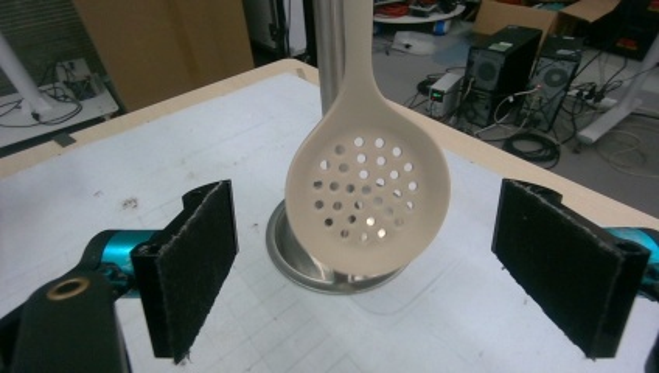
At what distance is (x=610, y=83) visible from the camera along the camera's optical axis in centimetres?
171.6

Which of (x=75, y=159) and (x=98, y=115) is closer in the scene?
(x=75, y=159)

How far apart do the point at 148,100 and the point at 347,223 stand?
6.631ft

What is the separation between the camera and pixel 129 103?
1824 millimetres

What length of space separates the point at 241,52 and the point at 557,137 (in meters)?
1.749

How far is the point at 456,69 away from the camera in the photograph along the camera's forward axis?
209.4 cm

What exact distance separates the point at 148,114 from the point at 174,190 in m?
0.250

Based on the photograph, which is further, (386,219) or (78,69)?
(78,69)

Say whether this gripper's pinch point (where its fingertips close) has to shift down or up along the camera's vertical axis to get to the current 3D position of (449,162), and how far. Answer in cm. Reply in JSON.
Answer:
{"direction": "up", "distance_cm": 3.7}

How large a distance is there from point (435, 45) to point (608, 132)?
1287 millimetres

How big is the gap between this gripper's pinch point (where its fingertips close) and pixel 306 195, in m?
0.083

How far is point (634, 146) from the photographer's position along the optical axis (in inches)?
55.69

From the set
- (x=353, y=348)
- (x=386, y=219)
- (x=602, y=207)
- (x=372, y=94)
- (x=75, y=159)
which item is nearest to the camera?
(x=372, y=94)

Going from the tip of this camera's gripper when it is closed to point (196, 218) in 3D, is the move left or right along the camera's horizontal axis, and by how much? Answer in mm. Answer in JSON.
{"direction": "left", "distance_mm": 39}

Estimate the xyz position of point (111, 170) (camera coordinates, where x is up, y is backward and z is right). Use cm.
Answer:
(2.2, -43.5, -28.3)

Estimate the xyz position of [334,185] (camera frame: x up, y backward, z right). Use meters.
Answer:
(0.001, -0.195, 0.004)

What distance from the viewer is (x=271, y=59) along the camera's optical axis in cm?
232.5

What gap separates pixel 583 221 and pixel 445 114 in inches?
66.14

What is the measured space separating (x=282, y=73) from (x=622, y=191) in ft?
4.365

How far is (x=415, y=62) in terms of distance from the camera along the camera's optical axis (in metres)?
2.219

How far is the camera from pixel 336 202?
19.8 centimetres

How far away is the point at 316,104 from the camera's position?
53.0 cm

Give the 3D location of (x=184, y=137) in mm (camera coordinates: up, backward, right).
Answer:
(71, -483, -207)

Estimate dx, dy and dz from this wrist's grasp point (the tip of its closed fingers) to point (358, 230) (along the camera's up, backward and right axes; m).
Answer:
(-0.018, -0.091, 0.009)

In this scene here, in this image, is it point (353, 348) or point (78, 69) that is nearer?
point (353, 348)

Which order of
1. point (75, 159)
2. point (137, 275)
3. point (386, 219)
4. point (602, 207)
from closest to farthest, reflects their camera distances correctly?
point (137, 275) → point (386, 219) → point (602, 207) → point (75, 159)

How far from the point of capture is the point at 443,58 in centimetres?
224.6
